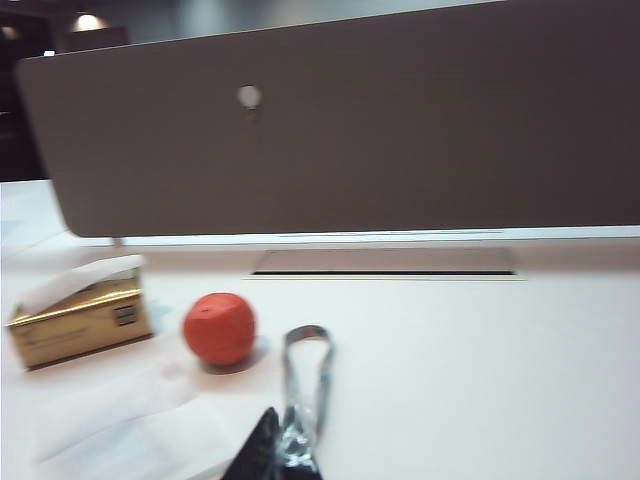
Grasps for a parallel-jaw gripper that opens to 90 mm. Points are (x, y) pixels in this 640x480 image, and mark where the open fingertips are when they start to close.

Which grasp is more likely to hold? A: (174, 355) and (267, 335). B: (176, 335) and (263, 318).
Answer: B

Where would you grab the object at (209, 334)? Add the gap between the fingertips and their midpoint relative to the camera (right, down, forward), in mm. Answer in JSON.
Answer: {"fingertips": [[174, 335], [264, 324]], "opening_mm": 89, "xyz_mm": [-106, 91, 453]}

